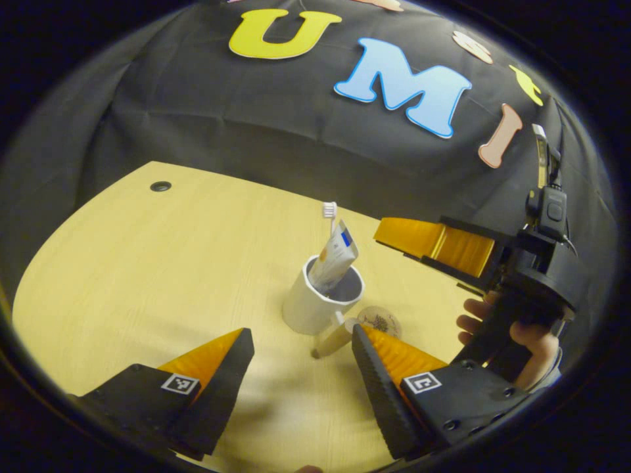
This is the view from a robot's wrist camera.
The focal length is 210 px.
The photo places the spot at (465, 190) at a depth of 23.5 inches.
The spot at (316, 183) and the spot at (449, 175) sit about 18.7 inches from each other.
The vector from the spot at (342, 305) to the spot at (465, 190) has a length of 27.0 inches.
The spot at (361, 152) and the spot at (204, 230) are 19.6 inches apart.
